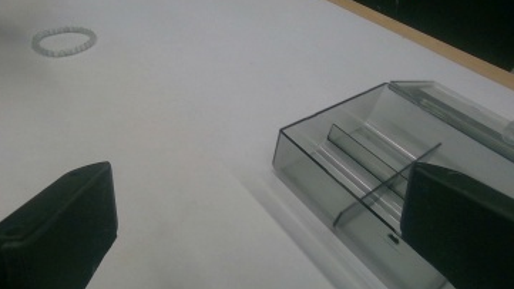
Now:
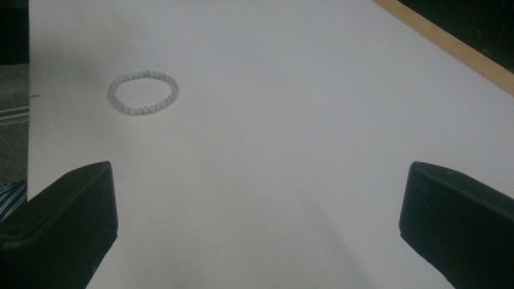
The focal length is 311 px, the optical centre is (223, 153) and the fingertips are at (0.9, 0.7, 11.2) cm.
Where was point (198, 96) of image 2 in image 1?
[114, 40]
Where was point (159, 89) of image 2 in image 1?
[79, 38]
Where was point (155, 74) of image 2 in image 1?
[74, 29]
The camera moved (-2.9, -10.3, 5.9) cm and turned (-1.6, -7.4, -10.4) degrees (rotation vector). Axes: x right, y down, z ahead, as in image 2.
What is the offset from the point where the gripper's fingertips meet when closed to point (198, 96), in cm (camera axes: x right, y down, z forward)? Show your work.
Same point in image 1: (114, 40)
Lens distortion: small
Without the rotation = (114, 40) rotated by (1.6, 7.4, 10.4) degrees = (178, 20)
Disparity in y = 20 − 96 = -76 px
Pixels from centre = 20 − 153 = -133 px
Depth = (focal length × move down − pixels from centre × move ahead) / disparity = (311 × (-10.3) − (-133) × 5.9) / (-76) = (-3203.3 − (-784.7)) / (-76) = -2418.6 / (-76) = 31.8 cm
Right of the camera = (x − centre x) × depth / focal length = (198 − 223) × 31.8 / 311 = -2.6 cm
Down from the camera = (y − centre y) × depth / focal length = (96 − 153) × 31.8 / 311 = -5.8 cm
From the fingertips = (right, down, depth) − fingertips = (-2.6, -5.8, 31.8) − (0.9, 0.7, 11.2) = (-3.5, -6.5, 20.6) cm
Would closing now pinch that exact spot? no
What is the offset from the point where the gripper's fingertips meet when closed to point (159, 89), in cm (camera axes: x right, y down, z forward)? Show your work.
Same point in image 1: (79, 38)
Lens distortion: small
Without the rotation = (79, 38) rotated by (1.6, 7.4, 10.4) degrees = (146, 14)
Disparity in y = 14 − 89 = -75 px
Pixels from centre = 14 − 153 = -139 px
Depth = (focal length × move down − pixels from centre × move ahead) / disparity = (311 × (-10.3) − (-139) × 5.9) / (-75) = (-3203.3 − (-820.1)) / (-75) = -2383.2 / (-75) = 31.8 cm
Right of the camera = (x − centre x) × depth / focal length = (159 − 223) × 31.8 / 311 = -6.5 cm
Down from the camera = (y − centre y) × depth / focal length = (89 − 153) × 31.8 / 311 = -6.5 cm
From the fingertips = (right, down, depth) − fingertips = (-6.5, -6.5, 31.8) − (0.9, 0.7, 11.2) = (-7.4, -7.2, 20.6) cm
Would closing now pinch that exact spot? no
